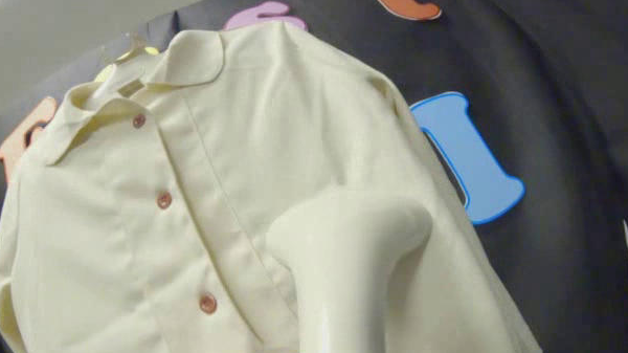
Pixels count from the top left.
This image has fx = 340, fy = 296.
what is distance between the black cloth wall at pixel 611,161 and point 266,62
Around 771 mm, point to point.

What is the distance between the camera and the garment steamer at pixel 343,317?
The depth is 120 mm.

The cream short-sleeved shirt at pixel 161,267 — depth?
I'd estimate 228 mm.

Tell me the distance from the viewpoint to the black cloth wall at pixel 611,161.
578 mm or so.

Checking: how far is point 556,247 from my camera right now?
About 514 mm.

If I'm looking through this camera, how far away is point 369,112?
I'd estimate 279 mm.

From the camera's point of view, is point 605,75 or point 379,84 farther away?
It's point 605,75.

